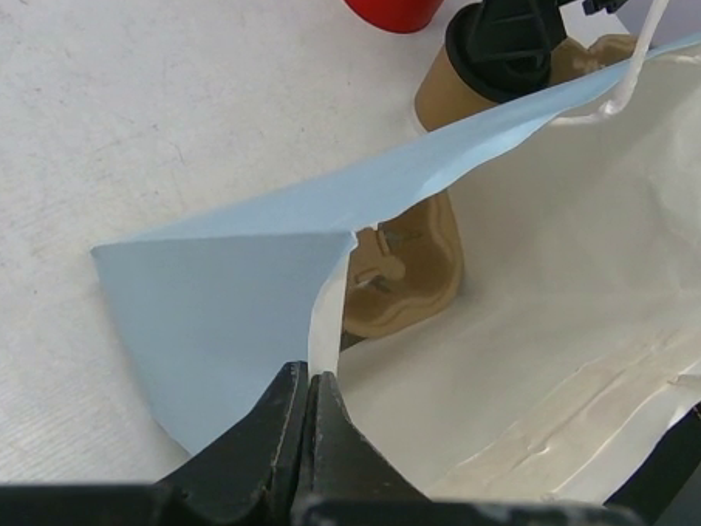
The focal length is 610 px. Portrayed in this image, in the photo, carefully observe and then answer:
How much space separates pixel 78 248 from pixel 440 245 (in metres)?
0.233

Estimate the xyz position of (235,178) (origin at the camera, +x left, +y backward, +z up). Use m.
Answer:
(0.085, -0.455, 0.062)

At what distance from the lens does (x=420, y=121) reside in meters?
0.547

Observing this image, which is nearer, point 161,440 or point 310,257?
point 310,257

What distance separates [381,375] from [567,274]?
129 millimetres

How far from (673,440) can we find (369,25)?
17.87 inches

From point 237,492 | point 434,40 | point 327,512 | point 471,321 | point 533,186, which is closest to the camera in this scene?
point 327,512

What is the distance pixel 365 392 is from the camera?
384mm

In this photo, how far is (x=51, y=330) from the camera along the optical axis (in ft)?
1.189

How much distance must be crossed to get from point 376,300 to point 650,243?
155 millimetres

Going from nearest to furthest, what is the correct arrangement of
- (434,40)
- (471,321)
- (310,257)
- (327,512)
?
(327,512) → (310,257) → (471,321) → (434,40)

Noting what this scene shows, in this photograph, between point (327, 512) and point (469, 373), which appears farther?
point (469, 373)

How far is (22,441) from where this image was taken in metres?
0.332

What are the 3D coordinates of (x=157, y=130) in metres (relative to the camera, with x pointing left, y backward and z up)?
(0.141, -0.445, 0.096)

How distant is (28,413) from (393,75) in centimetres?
40.5

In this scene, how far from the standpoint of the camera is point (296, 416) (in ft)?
0.349

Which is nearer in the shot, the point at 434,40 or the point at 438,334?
the point at 438,334

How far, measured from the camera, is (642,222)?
0.313 m

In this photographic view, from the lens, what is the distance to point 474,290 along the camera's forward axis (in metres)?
0.408

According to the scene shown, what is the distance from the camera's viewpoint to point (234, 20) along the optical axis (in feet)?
1.684

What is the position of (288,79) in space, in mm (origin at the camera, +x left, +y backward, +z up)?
(51, -512, 150)

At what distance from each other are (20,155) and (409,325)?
0.281 metres

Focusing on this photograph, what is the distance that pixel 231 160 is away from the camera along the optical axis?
1.508ft
